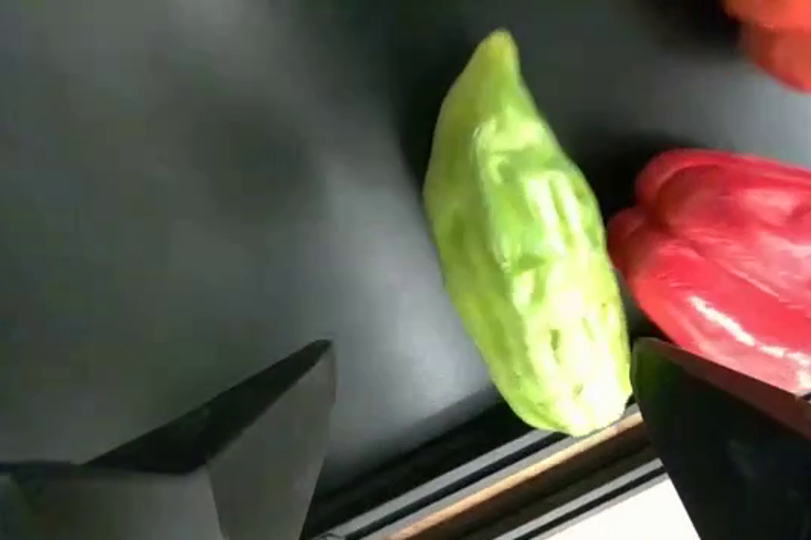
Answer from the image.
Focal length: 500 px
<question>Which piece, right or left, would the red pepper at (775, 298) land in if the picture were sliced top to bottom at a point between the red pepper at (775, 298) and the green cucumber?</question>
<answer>right</answer>
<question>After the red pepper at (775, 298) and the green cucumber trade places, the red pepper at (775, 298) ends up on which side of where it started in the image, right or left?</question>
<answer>left</answer>
